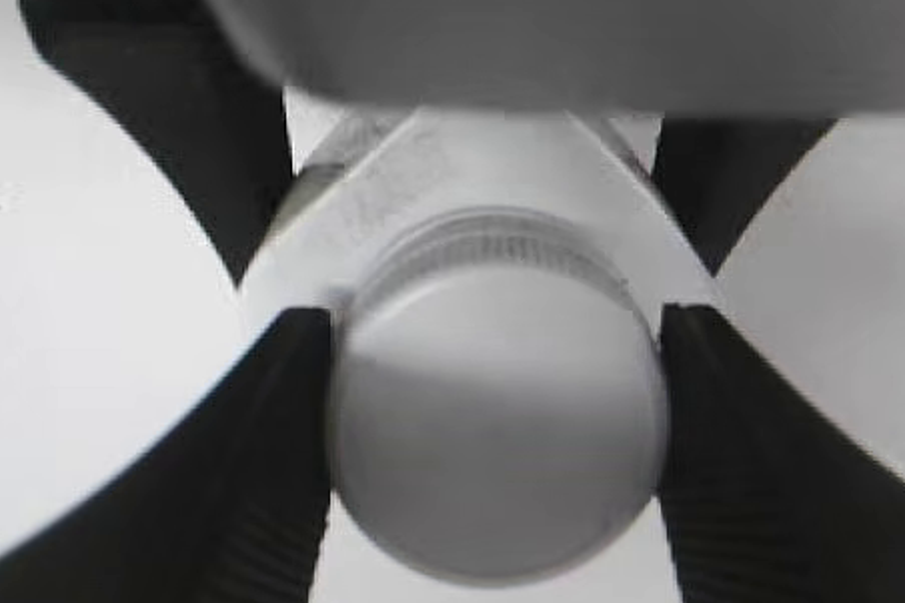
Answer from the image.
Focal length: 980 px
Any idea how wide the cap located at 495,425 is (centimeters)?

3.6 centimeters.

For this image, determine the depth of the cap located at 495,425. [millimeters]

107 millimeters.

